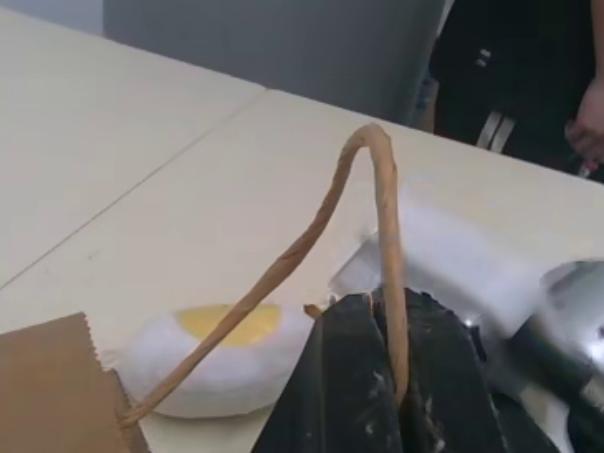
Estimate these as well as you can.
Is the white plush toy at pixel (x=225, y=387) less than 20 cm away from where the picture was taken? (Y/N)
N
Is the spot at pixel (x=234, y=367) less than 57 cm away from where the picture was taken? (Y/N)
Y
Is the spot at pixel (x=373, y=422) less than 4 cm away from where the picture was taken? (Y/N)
N
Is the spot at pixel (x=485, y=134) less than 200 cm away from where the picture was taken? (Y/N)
Y
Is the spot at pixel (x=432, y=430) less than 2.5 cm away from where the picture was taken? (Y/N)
N
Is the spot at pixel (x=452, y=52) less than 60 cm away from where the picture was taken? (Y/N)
N
